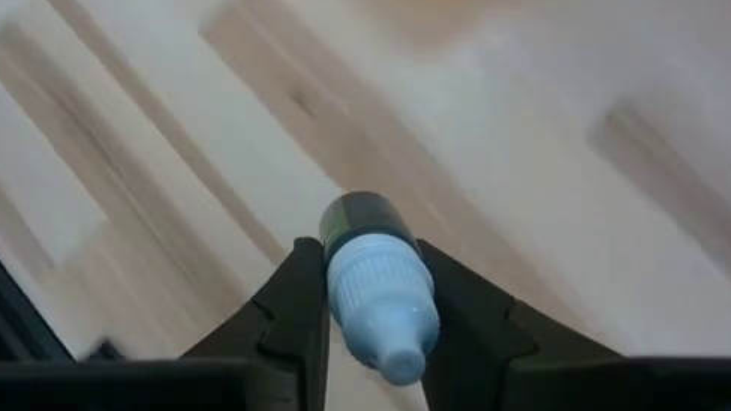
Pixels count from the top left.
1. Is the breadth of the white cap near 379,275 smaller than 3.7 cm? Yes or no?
yes
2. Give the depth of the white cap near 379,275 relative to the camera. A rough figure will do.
about 8 cm
